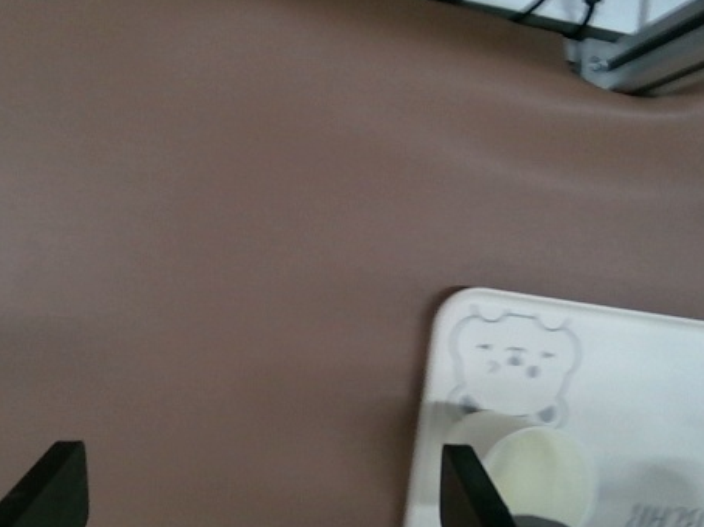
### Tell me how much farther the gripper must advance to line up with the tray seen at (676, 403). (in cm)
about 30 cm

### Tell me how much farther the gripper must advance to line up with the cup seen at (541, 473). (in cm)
about 25 cm

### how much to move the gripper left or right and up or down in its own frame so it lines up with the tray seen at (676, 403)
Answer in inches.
12 in to the right, 3 in down

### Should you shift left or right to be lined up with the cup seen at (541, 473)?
right

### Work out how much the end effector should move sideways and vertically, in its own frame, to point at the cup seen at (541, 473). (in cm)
18 cm to the right, 12 cm down

